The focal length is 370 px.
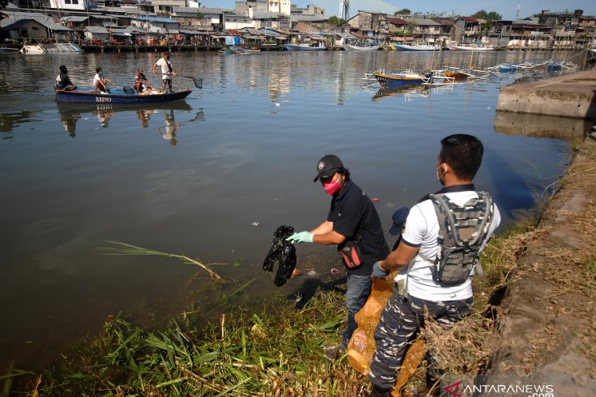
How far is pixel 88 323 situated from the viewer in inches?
180

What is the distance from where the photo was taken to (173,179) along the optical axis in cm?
892

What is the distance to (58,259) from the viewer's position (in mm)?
5763

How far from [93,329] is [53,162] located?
735cm

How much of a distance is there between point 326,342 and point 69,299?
3.57m

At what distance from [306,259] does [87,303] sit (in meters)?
3.09

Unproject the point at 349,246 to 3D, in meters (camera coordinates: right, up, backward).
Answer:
(0.45, -0.41, -3.21)

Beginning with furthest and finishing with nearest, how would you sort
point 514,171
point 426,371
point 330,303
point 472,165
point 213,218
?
point 514,171, point 213,218, point 330,303, point 426,371, point 472,165

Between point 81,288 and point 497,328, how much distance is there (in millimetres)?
5119

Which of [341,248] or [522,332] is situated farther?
[341,248]

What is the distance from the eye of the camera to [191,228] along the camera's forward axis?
22.1ft

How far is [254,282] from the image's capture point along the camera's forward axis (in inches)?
208

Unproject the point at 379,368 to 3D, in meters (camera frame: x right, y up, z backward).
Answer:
(0.60, -1.25, -2.74)

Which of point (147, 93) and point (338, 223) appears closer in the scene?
point (338, 223)

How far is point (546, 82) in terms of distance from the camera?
59.0 ft

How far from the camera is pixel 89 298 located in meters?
4.98

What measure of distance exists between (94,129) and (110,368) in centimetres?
1221

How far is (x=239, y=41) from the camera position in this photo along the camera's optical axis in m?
78.9

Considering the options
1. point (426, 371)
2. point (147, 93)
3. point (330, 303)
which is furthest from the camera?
point (147, 93)

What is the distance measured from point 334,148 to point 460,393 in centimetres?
949

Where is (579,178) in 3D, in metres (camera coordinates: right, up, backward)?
(4.48, 0.32, -5.92)

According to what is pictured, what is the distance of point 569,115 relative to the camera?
14570 millimetres

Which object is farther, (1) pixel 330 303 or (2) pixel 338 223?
(1) pixel 330 303
